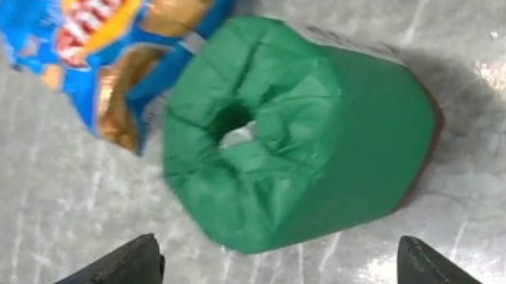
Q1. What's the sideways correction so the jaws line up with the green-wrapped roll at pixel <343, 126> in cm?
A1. 2.4 centimetres to the right

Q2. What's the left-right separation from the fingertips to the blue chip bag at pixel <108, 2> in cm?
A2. 14.5 centimetres to the left

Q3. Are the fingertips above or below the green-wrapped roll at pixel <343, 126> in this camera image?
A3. Below

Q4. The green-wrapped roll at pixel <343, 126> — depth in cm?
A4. About 23.2 centimetres

